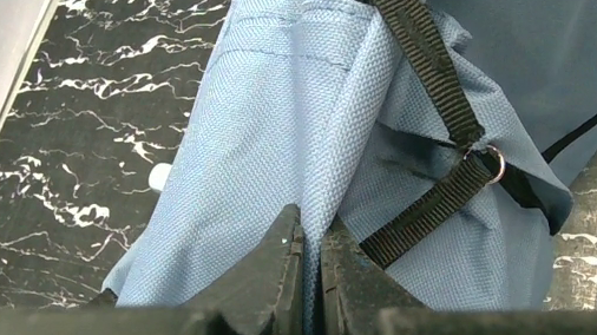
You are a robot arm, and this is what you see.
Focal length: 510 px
The gap from the gripper tips to the bag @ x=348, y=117 is around 4 centimetres.
